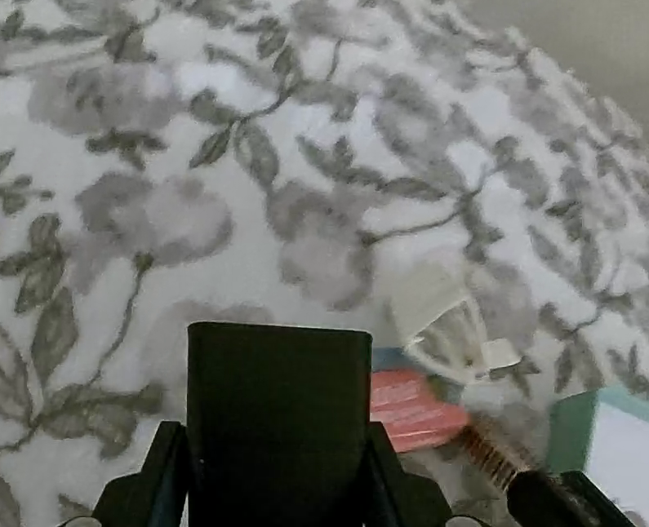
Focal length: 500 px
depth diff the point at (174, 365) - the point at (362, 346) - 2.7 inches.
point-to-point distance the point at (362, 346)–the point at (506, 287) - 6.6 inches.
measured distance the point at (196, 124) to the point at (126, 420) - 5.6 inches.
Distance (the point at (488, 518), the point at (174, 365)) - 6.0 inches.
which farther the point at (242, 334) vs the point at (488, 518) - The point at (488, 518).
farther item, the point at (506, 287) vs the point at (126, 420) - The point at (506, 287).
the point at (196, 124) distance from lens - 9.1 inches.
